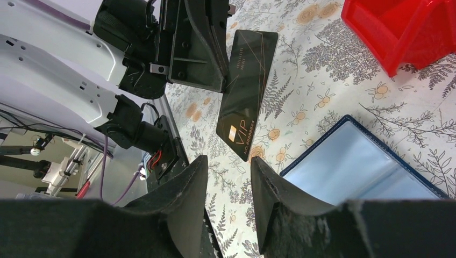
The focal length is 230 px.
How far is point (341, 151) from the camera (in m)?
0.229
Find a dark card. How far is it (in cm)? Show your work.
Position in the image: (255, 43)
Edges: (230, 147), (257, 31)
Size in pixels = √((257 − 230)² + (147 − 31)²) = 119 px
Actual size ≈ 8.3 cm
Distance = focal length × actual size ÷ size in pixels = 230 × 8.3 ÷ 119 = 16.0 cm
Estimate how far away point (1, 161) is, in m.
1.101
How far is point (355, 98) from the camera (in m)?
0.261
